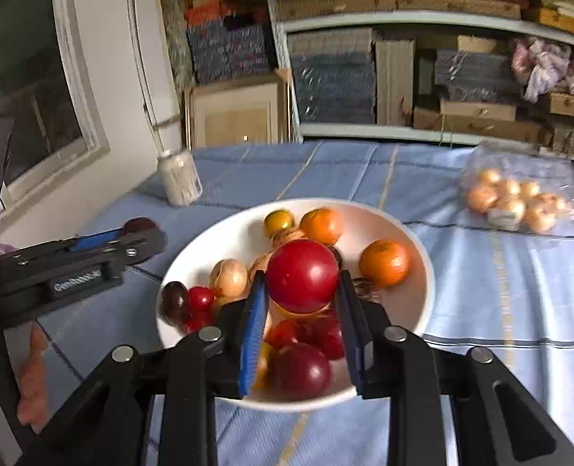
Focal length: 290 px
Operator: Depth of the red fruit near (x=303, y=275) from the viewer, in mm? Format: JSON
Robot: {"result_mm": 116}
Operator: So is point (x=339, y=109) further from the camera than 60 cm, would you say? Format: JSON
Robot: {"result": true}
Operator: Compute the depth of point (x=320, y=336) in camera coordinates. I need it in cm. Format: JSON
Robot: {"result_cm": 19.5}
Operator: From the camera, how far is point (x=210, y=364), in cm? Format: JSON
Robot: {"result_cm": 7.3}
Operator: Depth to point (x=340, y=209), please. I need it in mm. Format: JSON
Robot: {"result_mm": 334}
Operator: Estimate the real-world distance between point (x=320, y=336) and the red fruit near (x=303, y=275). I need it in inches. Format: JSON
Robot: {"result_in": 3.9}
